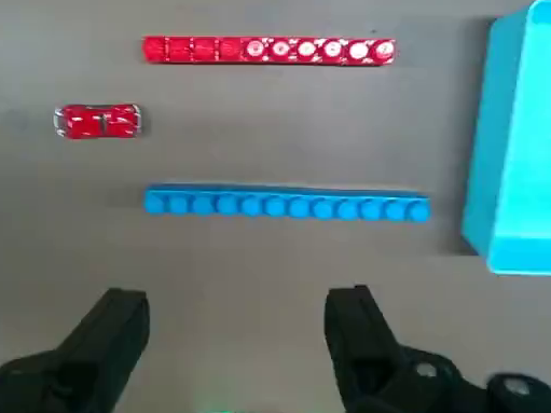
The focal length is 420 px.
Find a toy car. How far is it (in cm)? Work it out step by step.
Location: (96, 121)
Endpoints: (54, 122), (141, 120)
Span in pixels = √((141 - 54)² + (122 - 120)²) = 87 px
Actual span ≈ 12.2 cm
Distance from the camera = focal length · actual span / span in pixels = 420 · 12.2 / 87 = 58.9 cm
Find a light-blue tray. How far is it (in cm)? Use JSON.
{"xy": [483, 150], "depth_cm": 54.0}
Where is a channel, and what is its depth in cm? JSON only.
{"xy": [273, 123], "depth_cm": 57.1}
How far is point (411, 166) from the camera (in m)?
0.579
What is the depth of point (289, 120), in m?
0.570
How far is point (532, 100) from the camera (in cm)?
55.4
